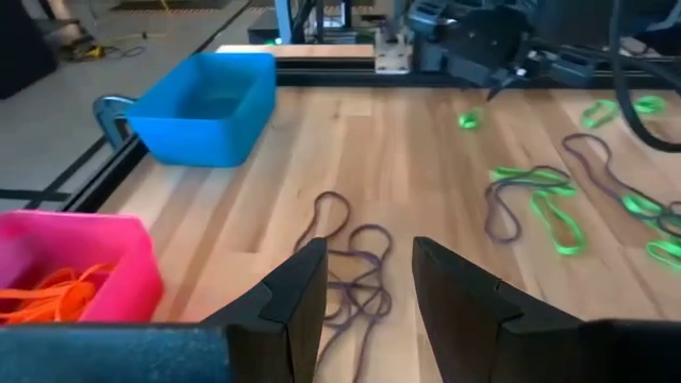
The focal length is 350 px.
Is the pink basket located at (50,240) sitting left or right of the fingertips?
left
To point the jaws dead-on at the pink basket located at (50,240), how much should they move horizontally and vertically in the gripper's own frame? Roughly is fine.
244 millimetres left, 73 millimetres down
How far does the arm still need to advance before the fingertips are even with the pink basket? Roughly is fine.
146 millimetres
